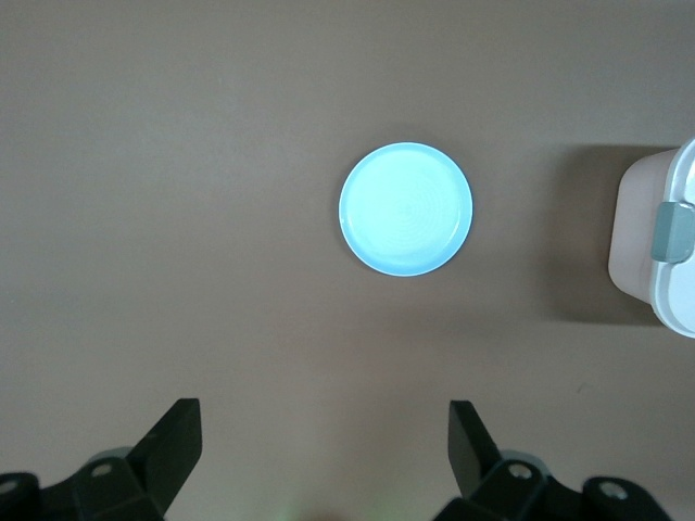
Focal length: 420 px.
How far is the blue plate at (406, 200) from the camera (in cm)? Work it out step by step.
Actual size ~ 18.6 cm
Opposite edges: (405, 142), (405, 276)
Apparent size = 276 - 142 = 134 px
Depth = focal length * actual size / apparent size = 420 * 18.6 / 134 = 58.3 cm
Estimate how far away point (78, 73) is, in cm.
58.6
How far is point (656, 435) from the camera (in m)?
0.648
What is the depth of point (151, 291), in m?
0.632
